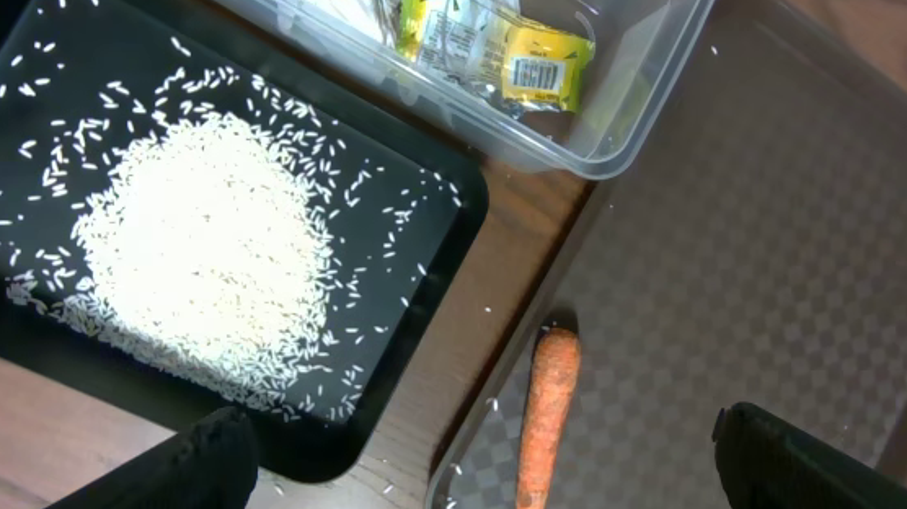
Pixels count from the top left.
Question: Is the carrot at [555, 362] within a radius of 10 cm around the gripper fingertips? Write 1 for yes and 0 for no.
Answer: 0

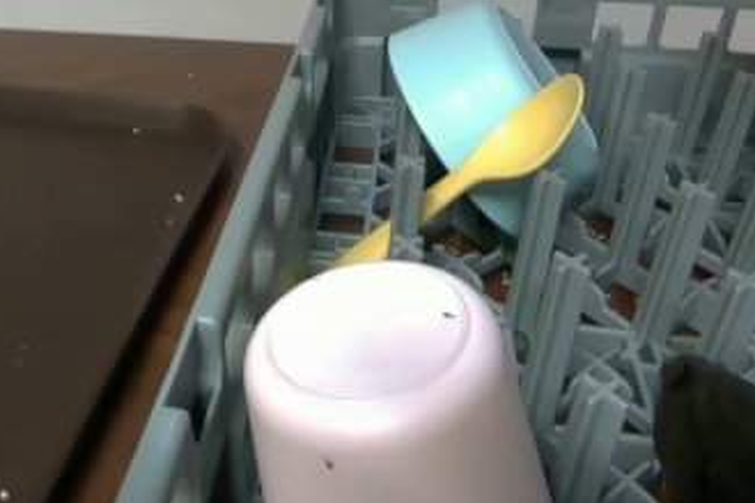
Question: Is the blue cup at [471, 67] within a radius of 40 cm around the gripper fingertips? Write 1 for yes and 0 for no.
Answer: 1

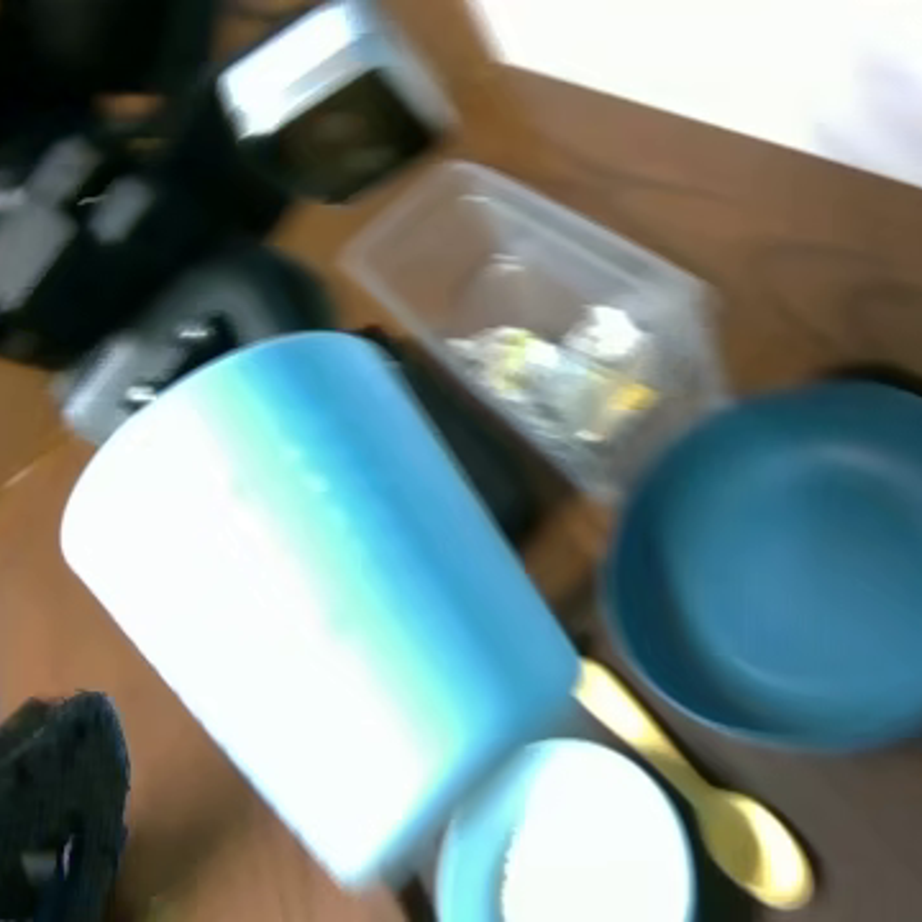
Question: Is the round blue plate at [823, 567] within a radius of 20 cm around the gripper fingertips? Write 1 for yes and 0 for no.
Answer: 0

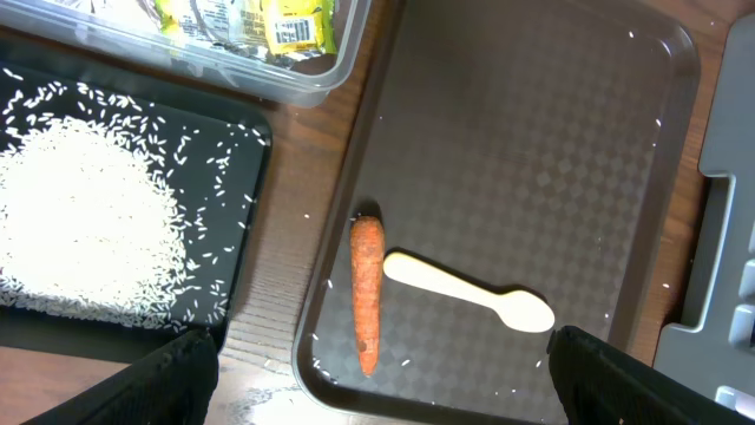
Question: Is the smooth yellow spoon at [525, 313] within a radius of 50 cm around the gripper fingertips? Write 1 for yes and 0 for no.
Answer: 1

